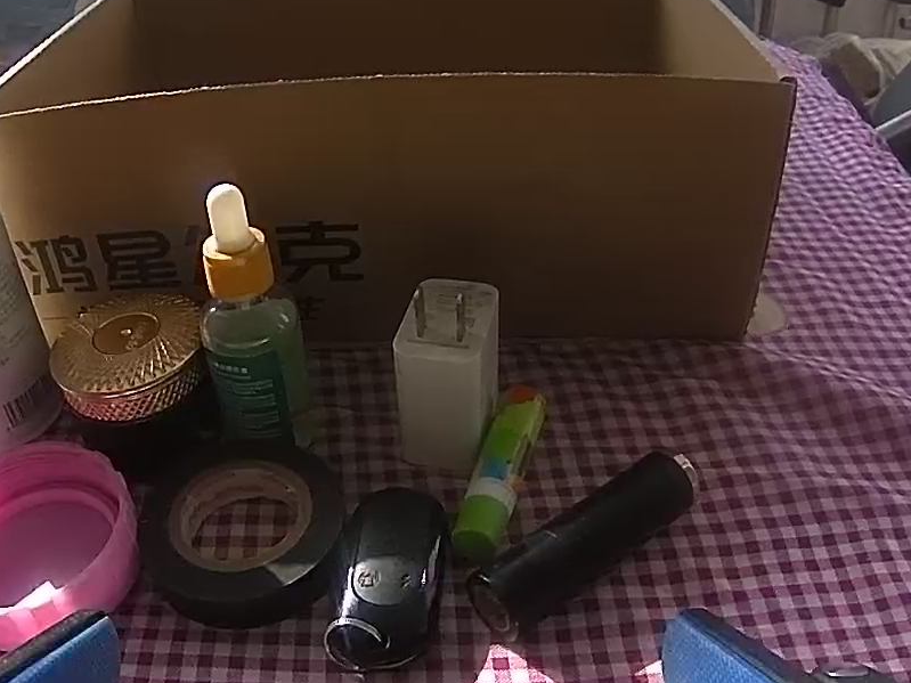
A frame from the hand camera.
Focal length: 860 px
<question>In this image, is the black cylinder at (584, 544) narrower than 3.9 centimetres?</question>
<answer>Yes.</answer>
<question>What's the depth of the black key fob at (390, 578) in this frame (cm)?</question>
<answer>22.7 centimetres.</answer>
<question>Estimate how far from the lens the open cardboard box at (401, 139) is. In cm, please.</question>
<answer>26.3 centimetres.</answer>
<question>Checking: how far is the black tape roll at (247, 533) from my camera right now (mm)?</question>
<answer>249 millimetres.</answer>
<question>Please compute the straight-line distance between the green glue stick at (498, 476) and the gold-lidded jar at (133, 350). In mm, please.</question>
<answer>121 millimetres.</answer>
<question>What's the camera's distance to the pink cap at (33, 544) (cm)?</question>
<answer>25.4 centimetres.</answer>
